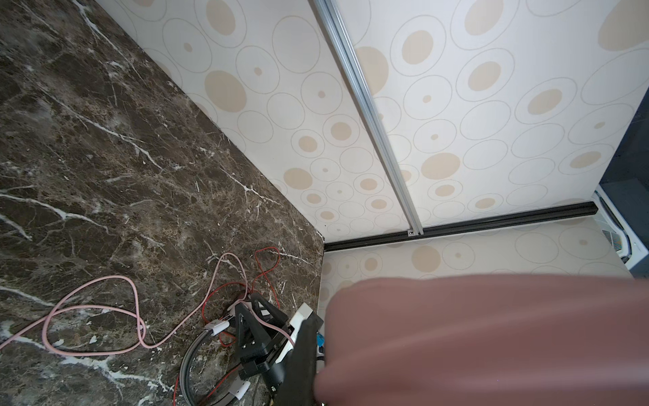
the depth at point <406, 215>?
88 centimeters
Hey, which is nearer the camera, point <86, 168> or point <239, 215>?
point <86, 168>
From where this photo was taken, how far away is point <232, 66>?
54 centimeters
From where this photo was taken, how far away is point <121, 44>?
48 centimeters
What distance separates point <219, 233> from the camera?
60 centimeters
From this vantage point, how far off is point <209, 125>?
64 centimeters
